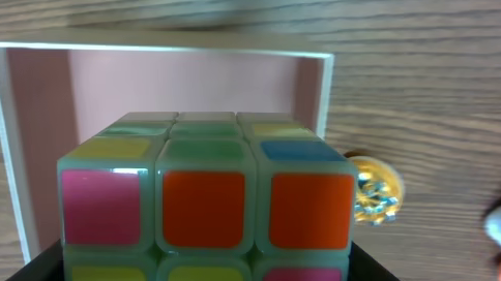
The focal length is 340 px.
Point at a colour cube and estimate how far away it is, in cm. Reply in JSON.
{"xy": [208, 193], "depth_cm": 6.1}
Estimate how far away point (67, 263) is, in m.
0.066
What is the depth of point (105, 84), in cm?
28.4
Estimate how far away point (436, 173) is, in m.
0.276
